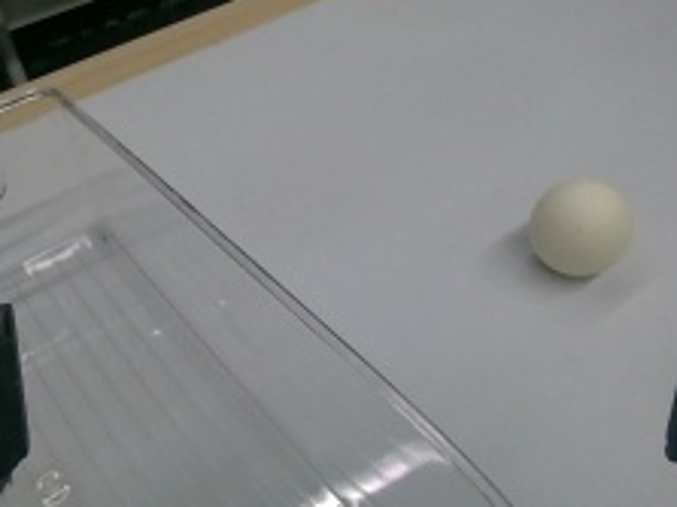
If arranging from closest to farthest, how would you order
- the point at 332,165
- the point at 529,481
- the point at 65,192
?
1. the point at 529,481
2. the point at 65,192
3. the point at 332,165

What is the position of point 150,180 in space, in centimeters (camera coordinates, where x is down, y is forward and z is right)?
(-2.5, 22.5, -6.5)

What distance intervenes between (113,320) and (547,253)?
18.6 centimetres

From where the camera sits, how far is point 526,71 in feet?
1.398

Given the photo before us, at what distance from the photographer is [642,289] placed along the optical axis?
11.34 inches

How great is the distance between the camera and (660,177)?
344 millimetres

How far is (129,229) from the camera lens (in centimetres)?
32.7

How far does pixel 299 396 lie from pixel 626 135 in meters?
0.242

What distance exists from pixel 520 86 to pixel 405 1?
14.3 centimetres

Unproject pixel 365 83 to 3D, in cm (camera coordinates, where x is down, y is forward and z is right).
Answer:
(-10.7, 42.3, 1.6)

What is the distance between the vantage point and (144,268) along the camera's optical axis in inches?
12.04

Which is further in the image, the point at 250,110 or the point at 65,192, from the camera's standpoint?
the point at 250,110

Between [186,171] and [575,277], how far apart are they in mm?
206

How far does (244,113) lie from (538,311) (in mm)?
216

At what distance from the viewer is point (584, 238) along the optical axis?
0.875 ft

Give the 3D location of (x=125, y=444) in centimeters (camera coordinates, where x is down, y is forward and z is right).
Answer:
(7.1, 23.6, -7.9)

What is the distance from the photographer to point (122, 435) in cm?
23.9

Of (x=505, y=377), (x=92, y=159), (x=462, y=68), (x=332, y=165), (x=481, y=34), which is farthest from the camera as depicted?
(x=481, y=34)

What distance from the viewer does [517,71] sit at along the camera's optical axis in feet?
1.400

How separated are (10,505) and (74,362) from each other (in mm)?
63

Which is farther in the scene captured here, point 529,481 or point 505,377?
point 505,377

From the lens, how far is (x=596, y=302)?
28.3 centimetres

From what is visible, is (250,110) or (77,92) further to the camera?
(77,92)
